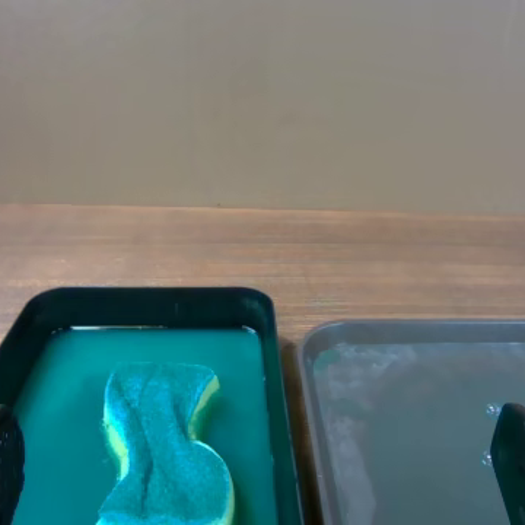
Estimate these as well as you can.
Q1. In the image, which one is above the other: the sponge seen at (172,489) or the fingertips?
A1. the fingertips

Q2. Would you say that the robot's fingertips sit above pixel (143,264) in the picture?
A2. no

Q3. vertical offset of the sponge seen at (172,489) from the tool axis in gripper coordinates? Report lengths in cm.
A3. down 12.9

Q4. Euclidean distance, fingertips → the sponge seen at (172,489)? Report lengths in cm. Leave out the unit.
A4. 16.1

